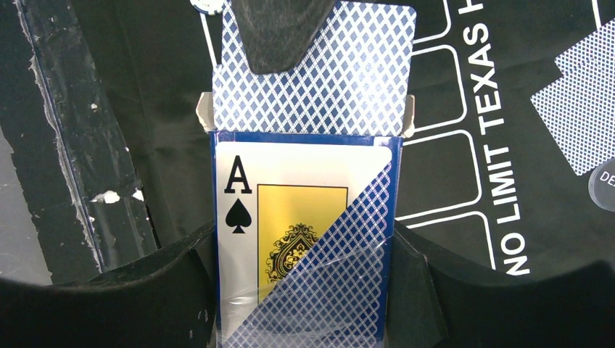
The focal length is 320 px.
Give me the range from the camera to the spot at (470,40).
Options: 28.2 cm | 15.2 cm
28.2 cm
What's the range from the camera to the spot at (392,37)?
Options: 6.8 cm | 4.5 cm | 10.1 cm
10.1 cm
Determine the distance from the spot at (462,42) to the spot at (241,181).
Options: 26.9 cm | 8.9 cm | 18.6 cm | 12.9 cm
26.9 cm
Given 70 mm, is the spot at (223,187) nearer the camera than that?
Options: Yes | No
No
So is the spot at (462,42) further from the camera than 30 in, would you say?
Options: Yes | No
No
